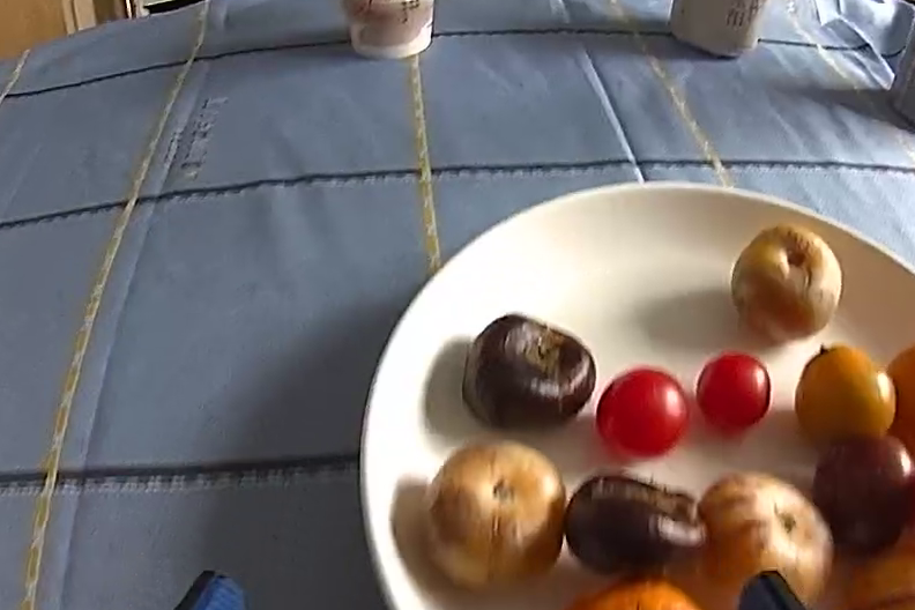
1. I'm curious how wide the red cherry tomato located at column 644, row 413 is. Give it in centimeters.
3.0 cm.
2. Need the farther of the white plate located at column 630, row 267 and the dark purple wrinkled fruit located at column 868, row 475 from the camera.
The white plate.
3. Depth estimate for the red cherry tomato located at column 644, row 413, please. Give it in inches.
8.7 in.
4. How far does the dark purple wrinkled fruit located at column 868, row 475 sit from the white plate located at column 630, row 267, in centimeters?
13.0 cm.
